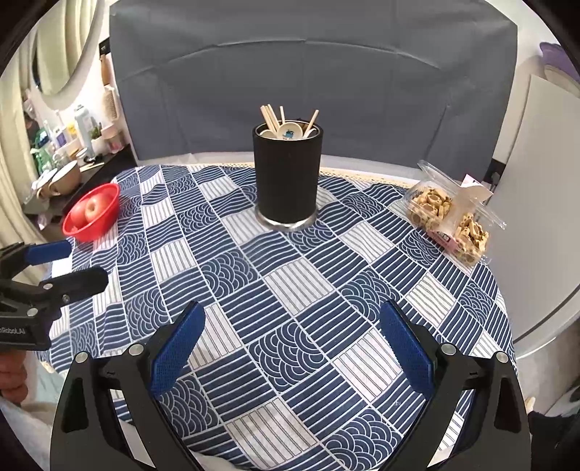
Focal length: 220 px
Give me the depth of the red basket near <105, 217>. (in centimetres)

Seen from the camera, the red basket near <105, 217> lies at a depth of 34.8 cm.

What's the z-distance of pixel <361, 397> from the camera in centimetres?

In camera coordinates, pixel <361, 397> has a depth of 20.3 cm.

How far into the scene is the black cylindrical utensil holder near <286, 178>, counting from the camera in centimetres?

The black cylindrical utensil holder near <286, 178> sits 31.7 cm from the camera.

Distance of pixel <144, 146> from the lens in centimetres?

Pixel <144, 146> is at a depth of 58.5 cm.

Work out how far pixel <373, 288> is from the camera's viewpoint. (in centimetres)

The scene depth at pixel <373, 288> is 30.5 cm.

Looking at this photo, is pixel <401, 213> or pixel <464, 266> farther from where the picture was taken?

Measured from the camera, the farther of pixel <401, 213> and pixel <464, 266> is pixel <401, 213>.

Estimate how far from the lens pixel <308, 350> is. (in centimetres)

The estimated depth of pixel <308, 350> from the camera is 24.8 cm.

